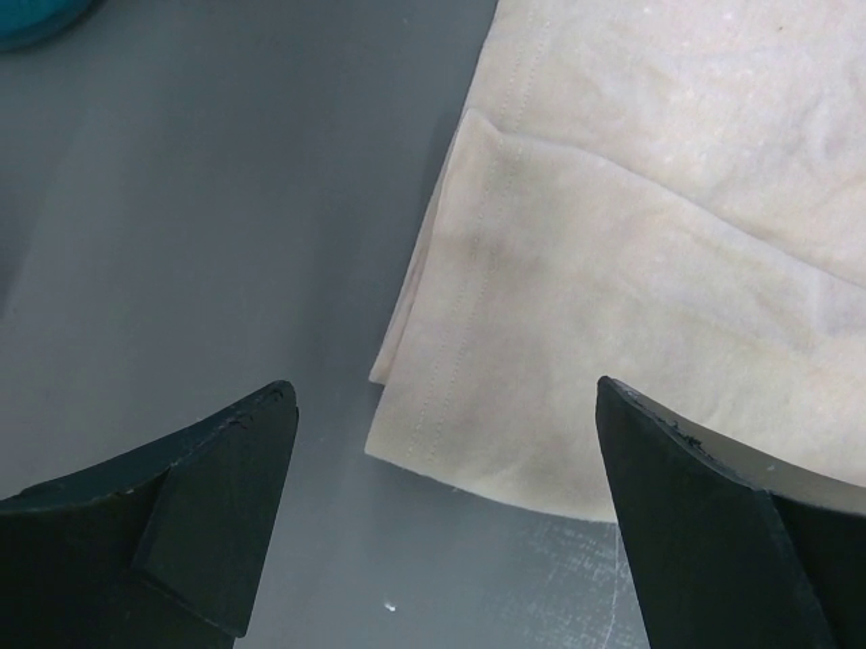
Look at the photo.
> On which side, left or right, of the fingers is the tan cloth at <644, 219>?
right
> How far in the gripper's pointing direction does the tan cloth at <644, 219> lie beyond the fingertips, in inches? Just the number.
2.8
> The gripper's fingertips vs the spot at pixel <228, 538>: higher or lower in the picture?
higher
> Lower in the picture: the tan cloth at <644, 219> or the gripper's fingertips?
the gripper's fingertips
